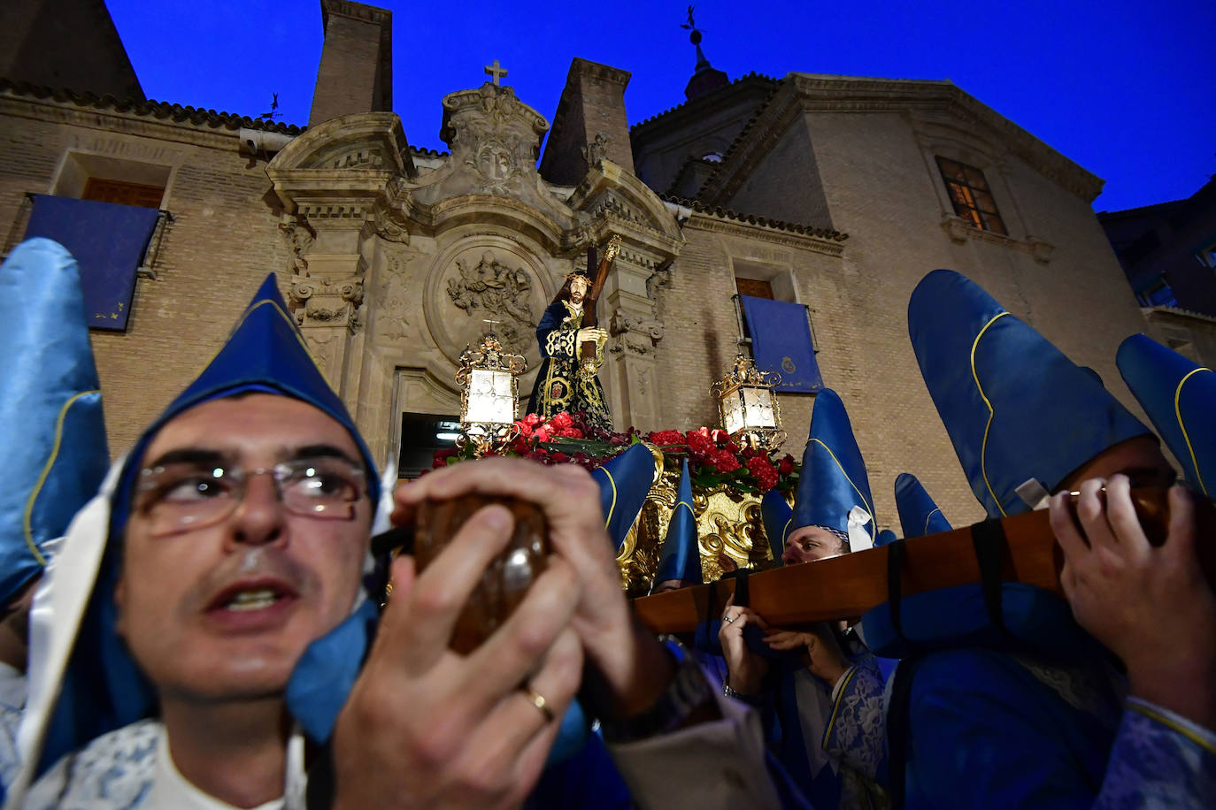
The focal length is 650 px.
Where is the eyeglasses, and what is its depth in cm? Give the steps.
Location: (227, 487)
Opposite edges: (135, 500), (361, 485)
Size in pixels = √((361 - 135)² + (500 - 485)²) = 226 px
True size ≈ 13.8 cm
Distance = focal length · true size / size in pixels = 650 · 13.8 / 226 = 39.7 cm
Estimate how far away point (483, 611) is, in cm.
29.1
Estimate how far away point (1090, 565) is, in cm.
39.4
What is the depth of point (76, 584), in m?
0.387
